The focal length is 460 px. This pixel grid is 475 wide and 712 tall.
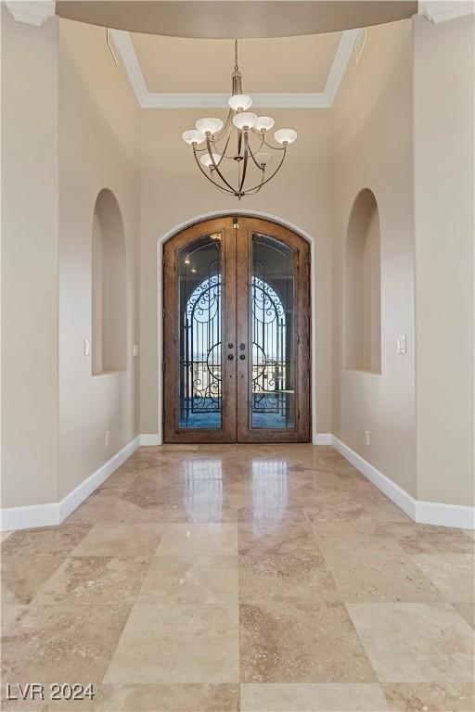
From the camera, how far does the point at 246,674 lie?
58.6 inches

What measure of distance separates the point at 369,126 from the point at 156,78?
7.87 ft

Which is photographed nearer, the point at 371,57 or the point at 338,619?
the point at 338,619

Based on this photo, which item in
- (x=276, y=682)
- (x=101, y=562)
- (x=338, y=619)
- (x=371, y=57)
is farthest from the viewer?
(x=371, y=57)

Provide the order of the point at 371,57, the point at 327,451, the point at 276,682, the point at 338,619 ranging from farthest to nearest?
the point at 327,451 → the point at 371,57 → the point at 338,619 → the point at 276,682

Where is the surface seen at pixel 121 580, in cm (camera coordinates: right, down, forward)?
(-54, 104, 212)

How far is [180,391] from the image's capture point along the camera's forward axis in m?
5.37

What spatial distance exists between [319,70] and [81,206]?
303cm

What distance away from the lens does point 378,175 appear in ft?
12.0

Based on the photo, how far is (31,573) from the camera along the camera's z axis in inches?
86.2

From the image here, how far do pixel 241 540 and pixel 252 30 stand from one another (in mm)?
3100

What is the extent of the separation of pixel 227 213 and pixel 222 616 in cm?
439

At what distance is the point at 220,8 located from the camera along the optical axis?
2.67 metres

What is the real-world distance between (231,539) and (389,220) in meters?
2.48

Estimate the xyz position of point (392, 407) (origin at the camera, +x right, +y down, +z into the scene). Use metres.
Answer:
(1.13, 0.38, 3.34)

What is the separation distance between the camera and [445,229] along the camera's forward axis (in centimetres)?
283

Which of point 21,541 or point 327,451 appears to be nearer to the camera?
point 21,541

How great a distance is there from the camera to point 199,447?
5.19 m

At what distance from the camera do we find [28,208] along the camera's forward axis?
2809 mm

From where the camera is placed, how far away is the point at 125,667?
5.00 feet

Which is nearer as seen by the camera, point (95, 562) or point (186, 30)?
point (95, 562)

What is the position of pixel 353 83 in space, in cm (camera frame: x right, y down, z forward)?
(110, -258, 435)

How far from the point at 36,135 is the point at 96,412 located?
2.02m
